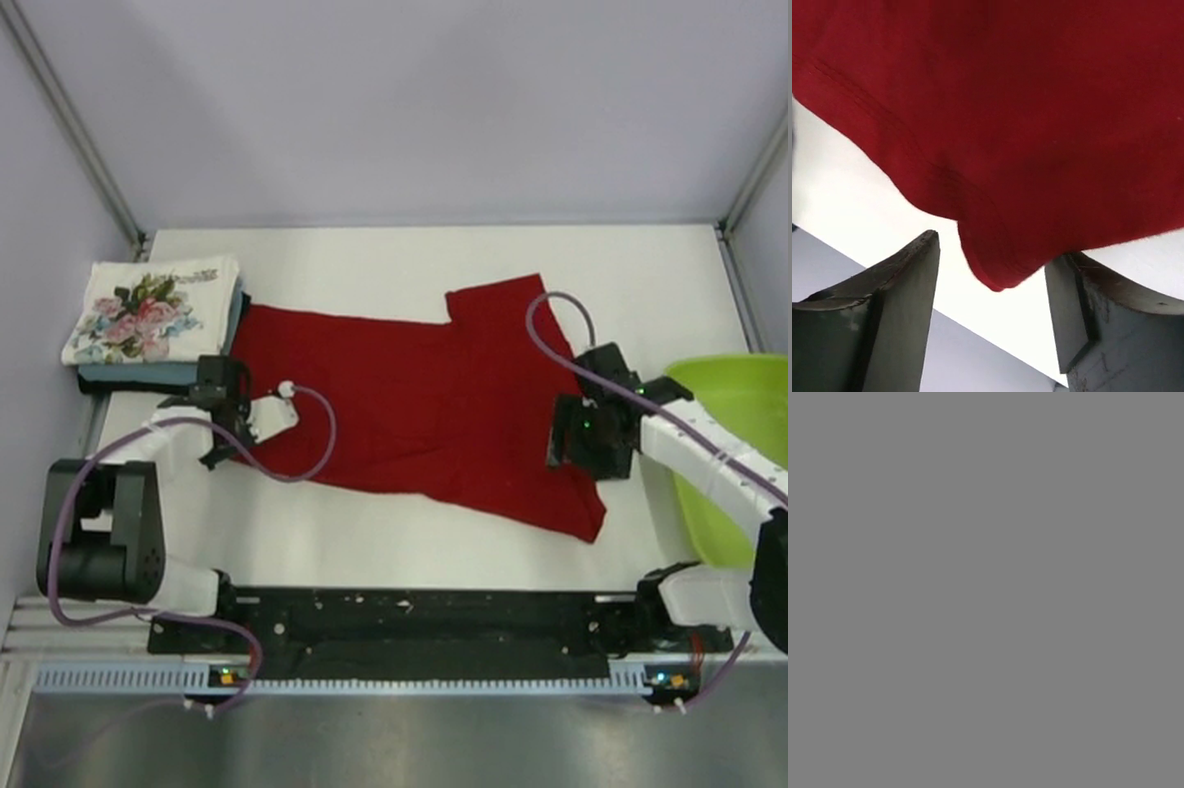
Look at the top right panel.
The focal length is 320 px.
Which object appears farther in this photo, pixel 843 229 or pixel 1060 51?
pixel 843 229

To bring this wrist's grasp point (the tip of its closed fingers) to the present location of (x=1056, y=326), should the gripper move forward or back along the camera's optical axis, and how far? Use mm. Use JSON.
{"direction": "back", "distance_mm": 31}

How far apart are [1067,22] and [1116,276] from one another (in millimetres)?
68

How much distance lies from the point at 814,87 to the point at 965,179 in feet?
0.233

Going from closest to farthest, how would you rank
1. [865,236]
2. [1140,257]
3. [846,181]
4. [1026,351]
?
[1140,257] < [846,181] < [865,236] < [1026,351]

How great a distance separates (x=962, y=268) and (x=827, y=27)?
0.514ft

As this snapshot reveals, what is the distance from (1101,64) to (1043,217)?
0.187 ft

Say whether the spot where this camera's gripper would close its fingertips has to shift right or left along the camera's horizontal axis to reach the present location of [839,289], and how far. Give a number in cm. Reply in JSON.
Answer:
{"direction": "left", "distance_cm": 3.8}

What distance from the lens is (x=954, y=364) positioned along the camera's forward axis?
1.161ft

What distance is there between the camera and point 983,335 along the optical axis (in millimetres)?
314

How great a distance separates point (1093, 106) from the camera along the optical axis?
0.088 meters

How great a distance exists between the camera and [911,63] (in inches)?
4.07

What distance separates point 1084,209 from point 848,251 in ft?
0.791

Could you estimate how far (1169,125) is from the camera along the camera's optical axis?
83 mm

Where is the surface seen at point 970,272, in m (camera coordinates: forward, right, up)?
(0.215, -0.012, -0.051)

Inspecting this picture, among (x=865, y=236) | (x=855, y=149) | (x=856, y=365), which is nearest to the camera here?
(x=856, y=365)

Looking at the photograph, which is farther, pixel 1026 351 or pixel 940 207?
pixel 1026 351

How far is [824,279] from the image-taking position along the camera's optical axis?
0.334m

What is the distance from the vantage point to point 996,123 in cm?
10.4

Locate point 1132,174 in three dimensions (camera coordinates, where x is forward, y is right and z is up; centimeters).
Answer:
(9.5, 4.3, 0.6)

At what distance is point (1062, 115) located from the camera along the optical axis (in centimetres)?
9.3

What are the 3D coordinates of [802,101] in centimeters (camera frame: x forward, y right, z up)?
(13.4, -7.9, 4.0)

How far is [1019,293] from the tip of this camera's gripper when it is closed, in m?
0.078

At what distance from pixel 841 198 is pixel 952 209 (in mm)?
109

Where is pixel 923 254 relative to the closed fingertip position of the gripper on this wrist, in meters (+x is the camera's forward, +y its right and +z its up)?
(-0.034, -0.024, -0.002)

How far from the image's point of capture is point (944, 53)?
96 mm

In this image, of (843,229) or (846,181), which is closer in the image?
(846,181)
